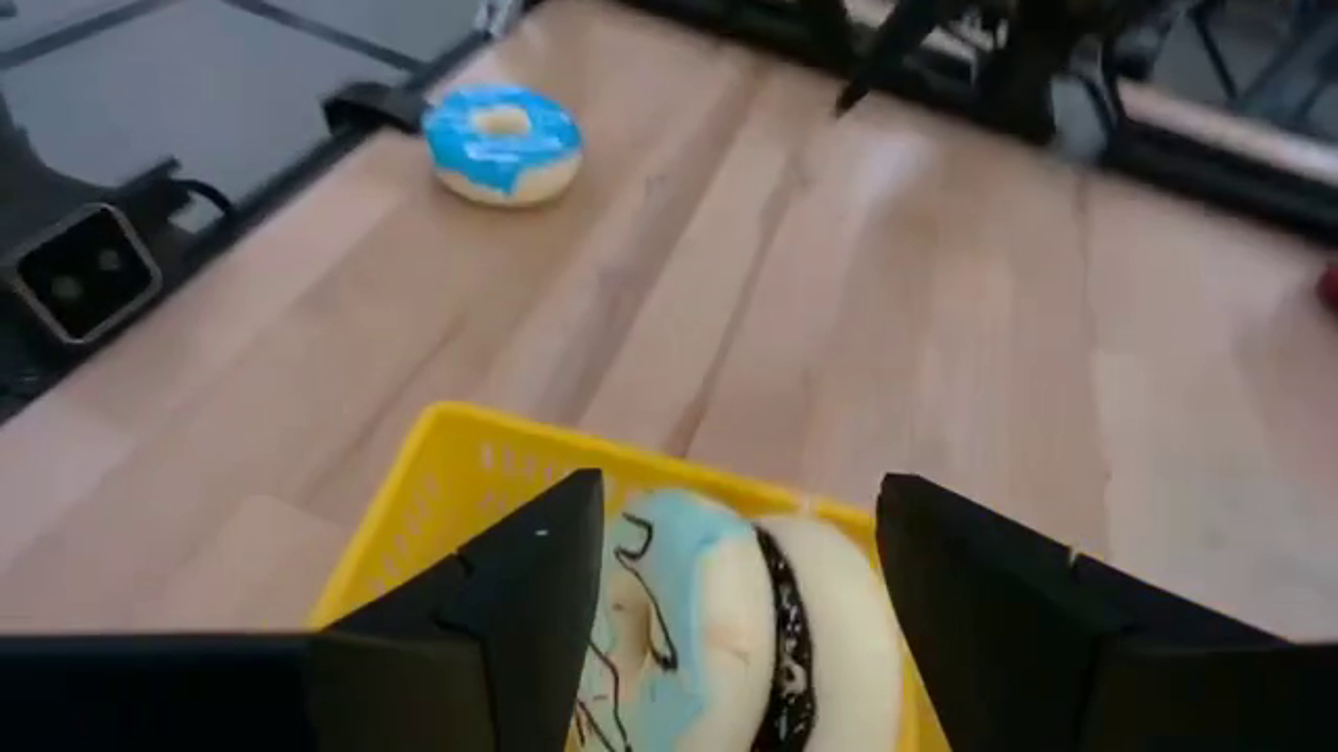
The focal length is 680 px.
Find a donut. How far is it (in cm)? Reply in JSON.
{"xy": [498, 132], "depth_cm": 35.3}
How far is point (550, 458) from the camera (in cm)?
21.9
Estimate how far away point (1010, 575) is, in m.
0.070
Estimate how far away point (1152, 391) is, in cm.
36.4
